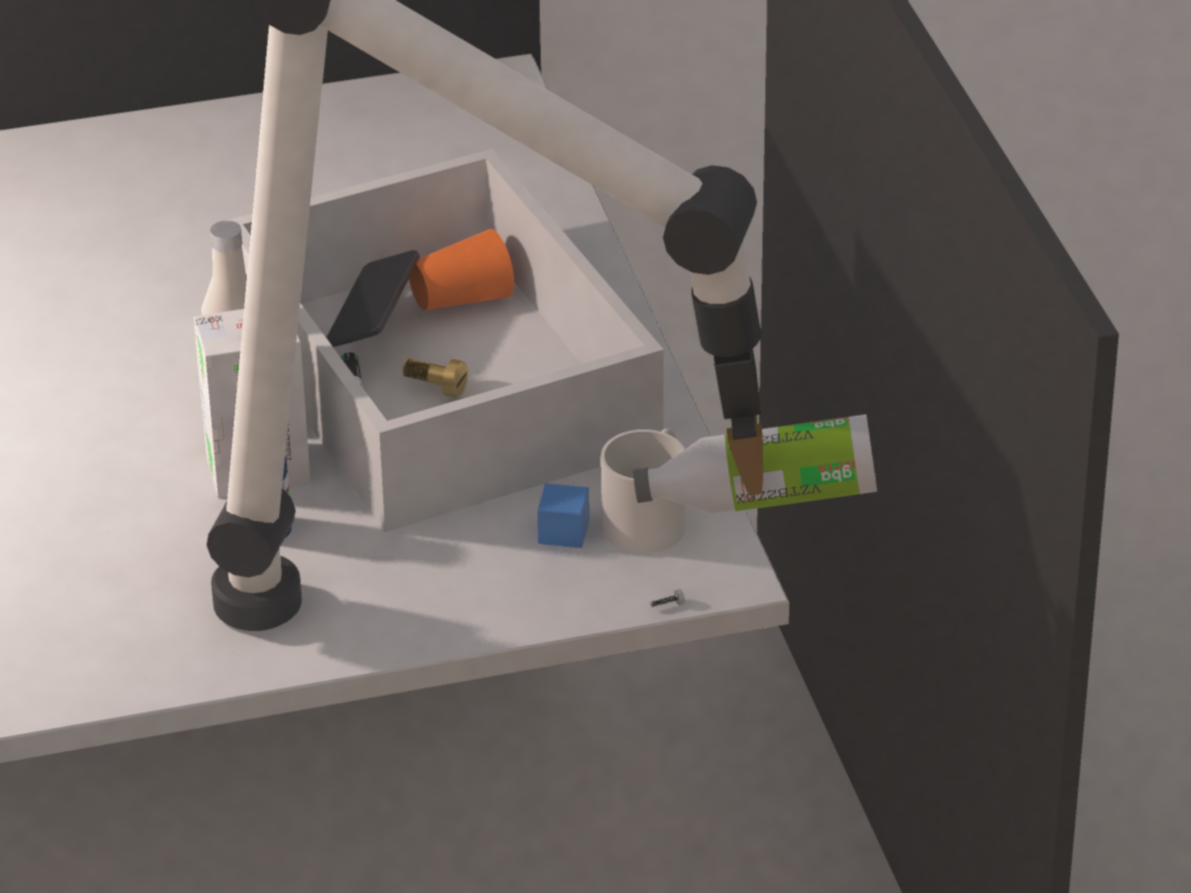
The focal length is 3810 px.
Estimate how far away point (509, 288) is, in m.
3.941
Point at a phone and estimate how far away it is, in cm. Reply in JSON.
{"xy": [372, 299], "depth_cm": 388.0}
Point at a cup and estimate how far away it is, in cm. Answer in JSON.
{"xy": [463, 273], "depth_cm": 391.7}
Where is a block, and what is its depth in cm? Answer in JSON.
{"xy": [563, 515], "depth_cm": 362.8}
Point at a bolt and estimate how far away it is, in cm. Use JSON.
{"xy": [675, 597], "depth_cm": 357.6}
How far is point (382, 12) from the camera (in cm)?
313.0
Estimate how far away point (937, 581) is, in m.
4.125
